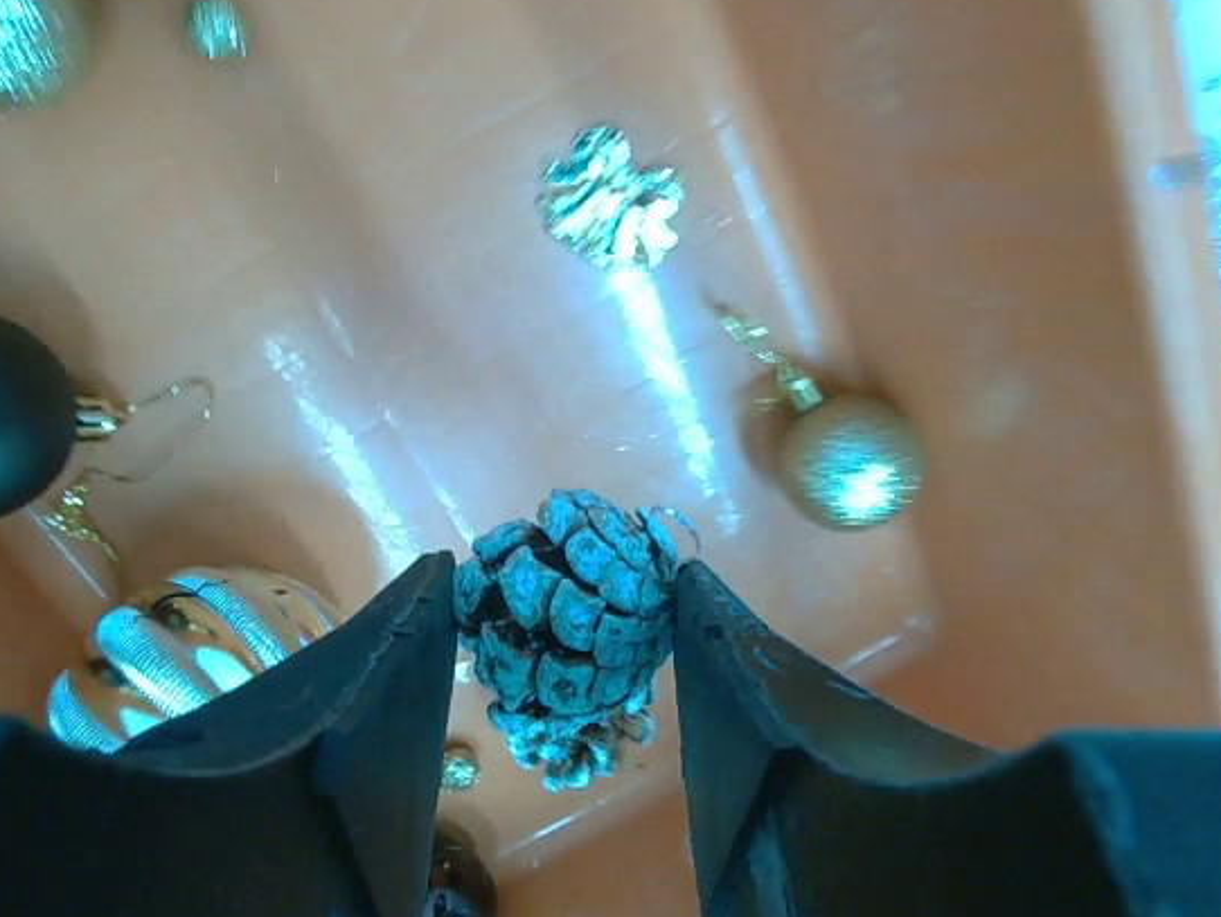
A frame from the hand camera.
**Question:** Pulled directly away from the camera, would the gold ball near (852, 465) lead the way ahead of the pine cone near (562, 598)? Answer in JSON.
**Answer:** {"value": "yes"}

**Question:** If someone denied that the gold ball is nearer the camera than the pine cone, would they be right or wrong? Answer in JSON.
**Answer:** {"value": "right"}

**Question:** Suppose a coordinate system puts the gold ball at a higher x than the pine cone. Toward which image side, left or right, does x increase? Answer in JSON.
**Answer:** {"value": "right"}

**Question:** Suppose a caption reads 'the pine cone appears on the right side of the gold ball'. Is the caption correct? Answer in JSON.
**Answer:** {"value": "no"}

